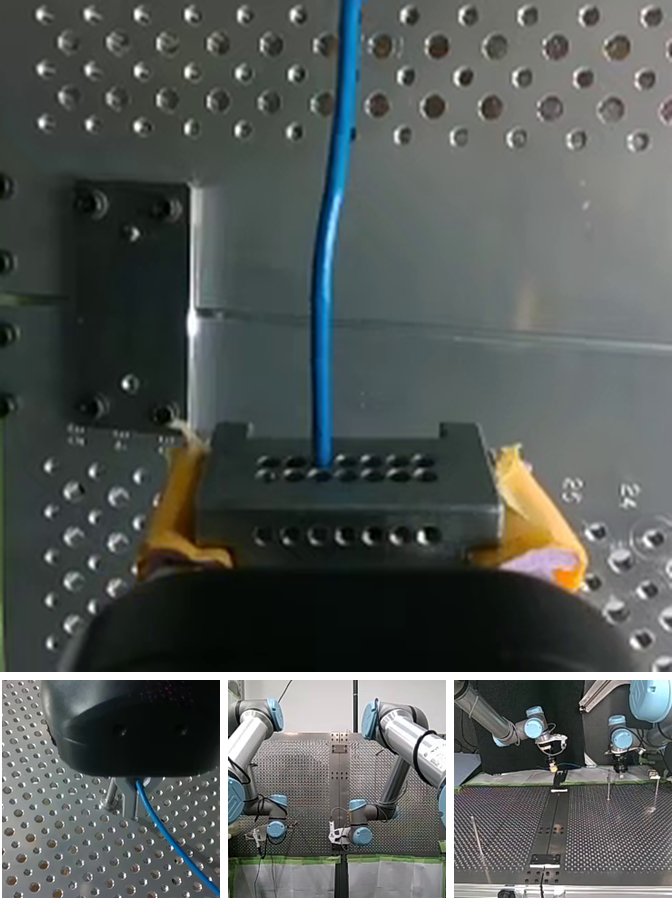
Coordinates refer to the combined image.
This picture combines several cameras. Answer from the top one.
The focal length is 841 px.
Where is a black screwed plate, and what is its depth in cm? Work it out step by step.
Location: (130, 301)
Edge pixels: (127, 183), (127, 426)
Size in the image = 426 - 183 = 243 px
Physical size ≈ 9.6 cm
Distance = focal length × physical size / size in the image = 841 × 9.6 / 243 = 33.2 cm
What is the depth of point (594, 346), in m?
0.302
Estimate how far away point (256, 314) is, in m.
0.326
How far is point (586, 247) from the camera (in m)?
0.296
